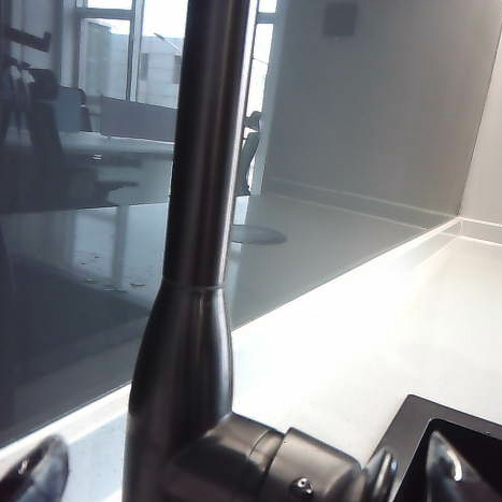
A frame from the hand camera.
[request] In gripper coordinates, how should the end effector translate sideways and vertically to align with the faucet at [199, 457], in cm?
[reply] 2.6 centimeters left; 7.3 centimeters down
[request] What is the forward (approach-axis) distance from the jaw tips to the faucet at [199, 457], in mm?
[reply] 58 millimeters
